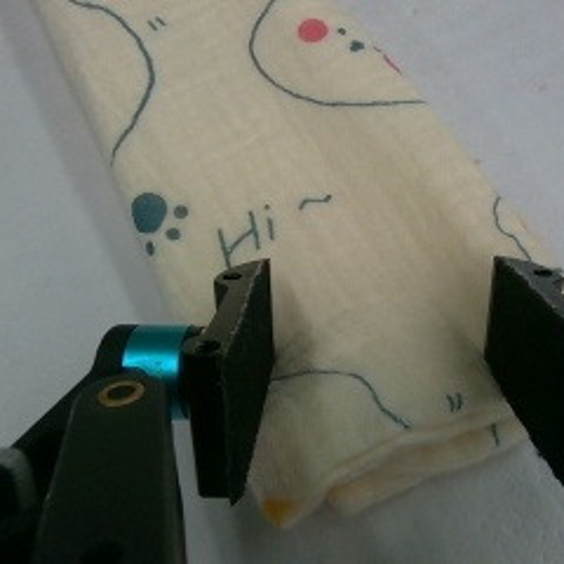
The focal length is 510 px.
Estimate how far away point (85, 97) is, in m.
0.145
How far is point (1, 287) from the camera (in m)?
0.123
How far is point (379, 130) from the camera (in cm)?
12.9
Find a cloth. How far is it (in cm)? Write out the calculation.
Location: (290, 160)
Endpoints: (157, 276), (455, 141)
Span in the image = √((455 − 157)² + (276 − 141)²) = 327 px
True span ≈ 7.5 cm
Depth = focal length × true span / span in the image = 510 × 7.5 / 327 = 11.7 cm
